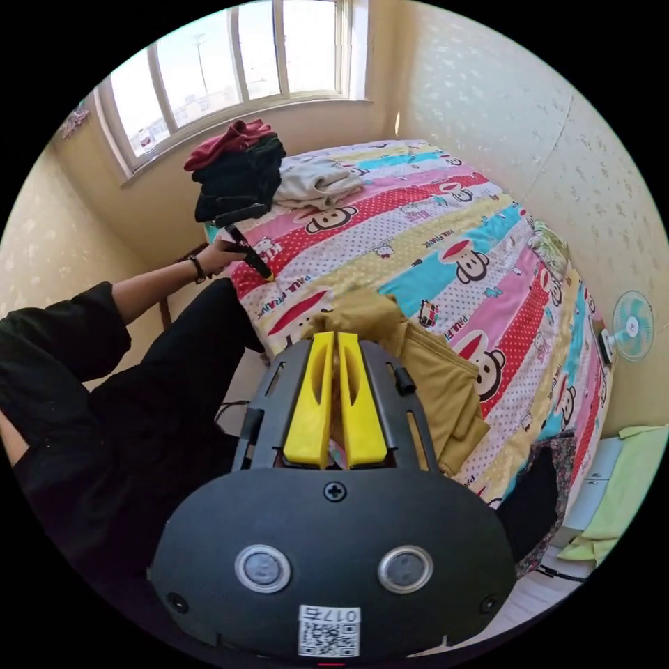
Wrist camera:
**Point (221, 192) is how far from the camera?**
Approximately 19.4 inches.

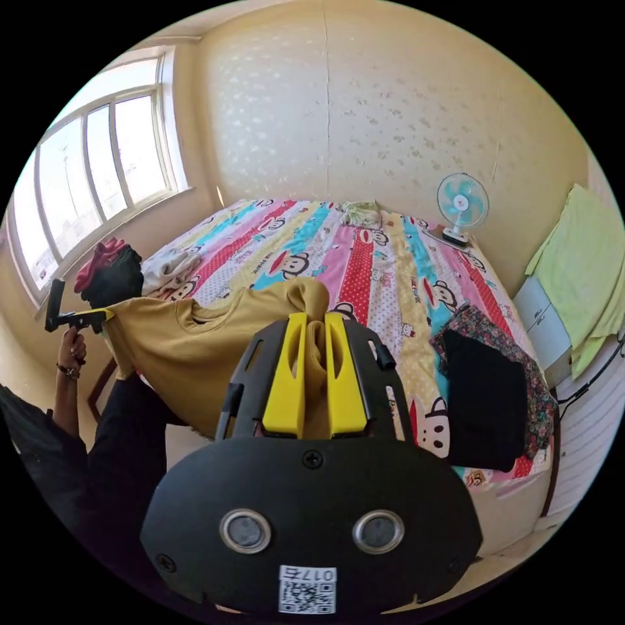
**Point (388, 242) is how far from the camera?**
Approximately 36.0 inches.

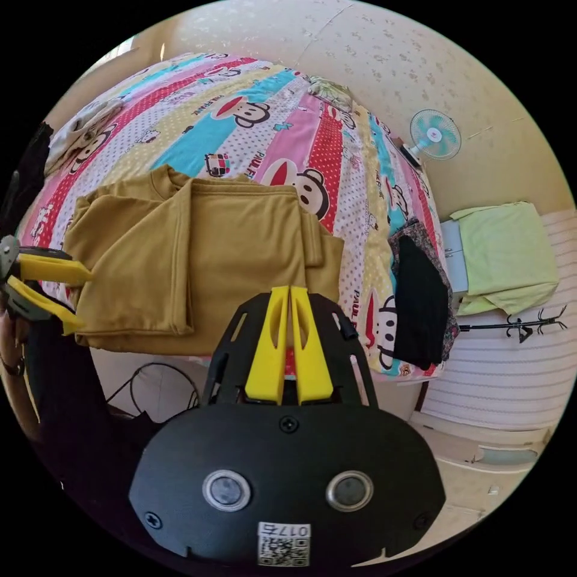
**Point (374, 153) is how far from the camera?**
Approximately 21.7 inches.

